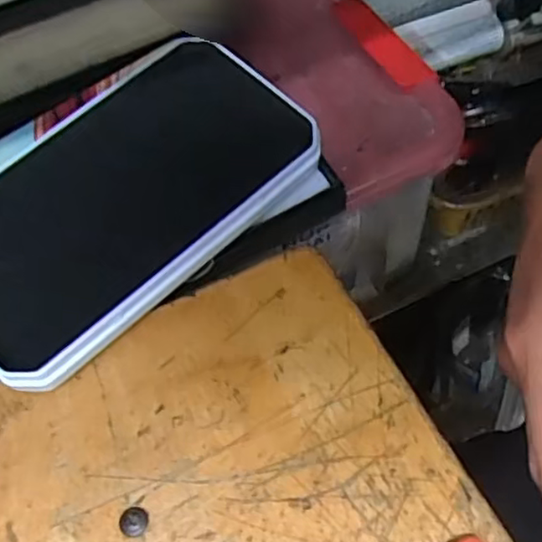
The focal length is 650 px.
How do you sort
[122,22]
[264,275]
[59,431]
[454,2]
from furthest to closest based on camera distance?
[454,2] → [122,22] → [264,275] → [59,431]

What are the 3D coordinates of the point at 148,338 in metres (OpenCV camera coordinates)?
(-0.053, 0.029, 0.277)

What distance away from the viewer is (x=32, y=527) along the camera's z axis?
0.771ft

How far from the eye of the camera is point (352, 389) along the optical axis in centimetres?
25.7

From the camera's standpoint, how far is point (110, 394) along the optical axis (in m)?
0.263

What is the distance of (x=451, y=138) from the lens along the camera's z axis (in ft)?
1.205

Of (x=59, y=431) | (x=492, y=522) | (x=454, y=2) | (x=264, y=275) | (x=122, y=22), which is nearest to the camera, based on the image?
(x=492, y=522)

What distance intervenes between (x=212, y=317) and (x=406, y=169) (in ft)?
0.474

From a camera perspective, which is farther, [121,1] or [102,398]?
[121,1]

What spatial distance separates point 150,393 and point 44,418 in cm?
4.4

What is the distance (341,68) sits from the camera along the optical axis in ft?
1.352

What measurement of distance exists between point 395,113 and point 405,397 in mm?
197

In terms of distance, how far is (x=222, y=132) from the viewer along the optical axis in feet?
0.990

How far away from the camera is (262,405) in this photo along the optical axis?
257mm

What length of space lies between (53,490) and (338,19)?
0.331 m

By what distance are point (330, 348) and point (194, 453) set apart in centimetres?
7.0

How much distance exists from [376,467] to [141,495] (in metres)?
0.089

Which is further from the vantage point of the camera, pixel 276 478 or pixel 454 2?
pixel 454 2

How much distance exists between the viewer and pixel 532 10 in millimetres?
510

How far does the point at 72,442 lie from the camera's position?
0.253 meters

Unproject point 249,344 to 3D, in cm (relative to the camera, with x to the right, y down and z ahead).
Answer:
(-0.9, 3.1, 27.2)

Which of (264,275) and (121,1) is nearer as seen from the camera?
(264,275)

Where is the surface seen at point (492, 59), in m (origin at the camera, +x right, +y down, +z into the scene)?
(0.178, -0.170, 0.533)
